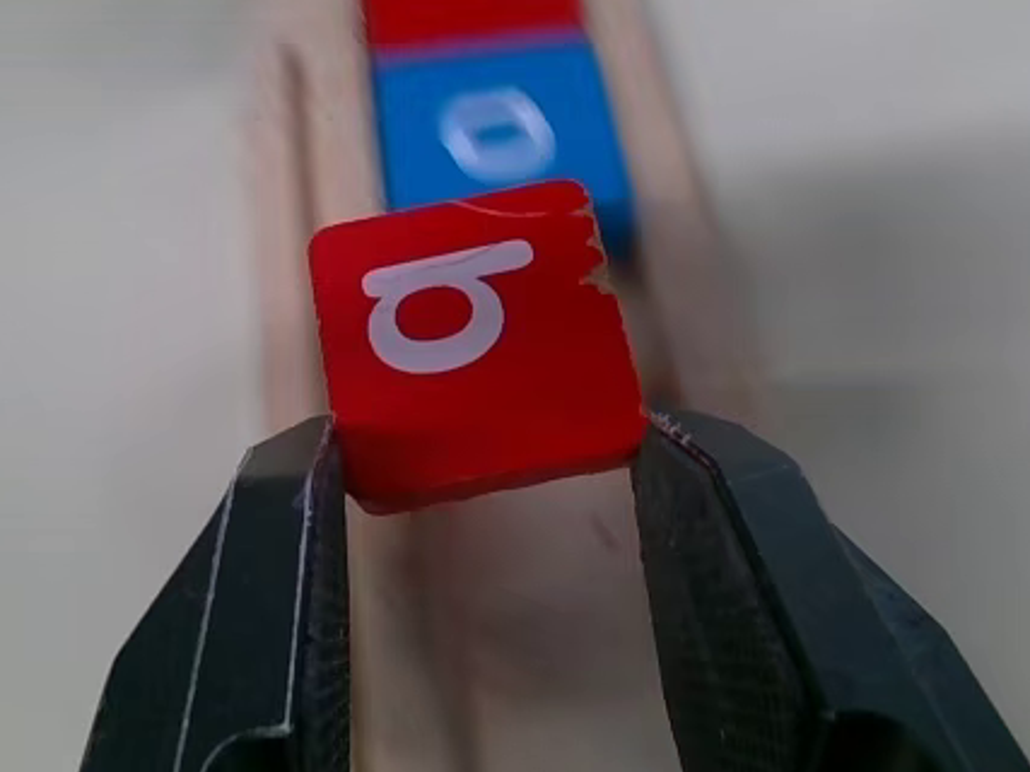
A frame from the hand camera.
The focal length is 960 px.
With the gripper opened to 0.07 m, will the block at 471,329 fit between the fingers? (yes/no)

Yes

